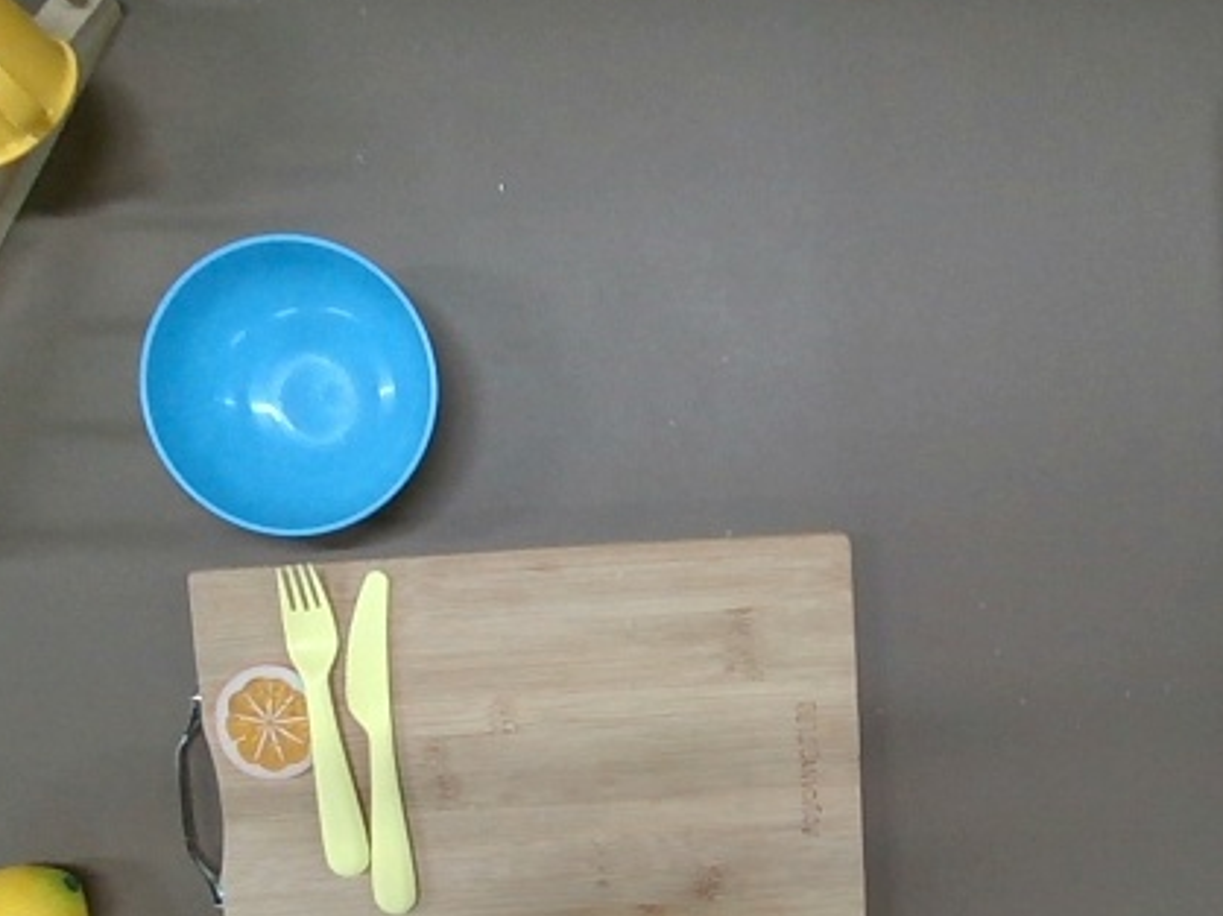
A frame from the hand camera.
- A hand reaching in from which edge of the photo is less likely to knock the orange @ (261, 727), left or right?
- Right
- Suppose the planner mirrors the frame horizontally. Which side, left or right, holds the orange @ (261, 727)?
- Right
